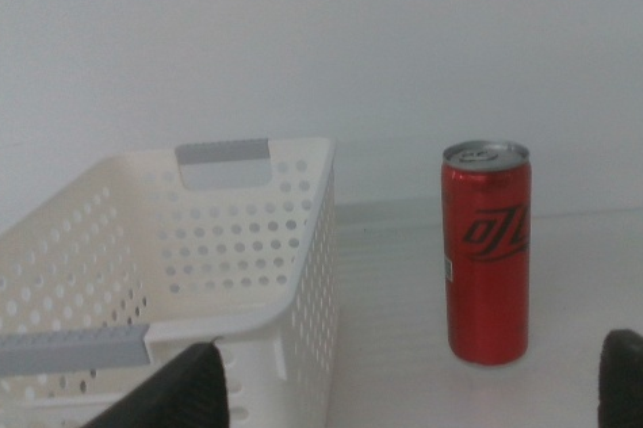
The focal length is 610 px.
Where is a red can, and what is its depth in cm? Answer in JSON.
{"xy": [485, 167], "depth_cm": 35.8}
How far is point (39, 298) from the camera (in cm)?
35.9
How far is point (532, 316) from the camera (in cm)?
47.6
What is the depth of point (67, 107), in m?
0.587
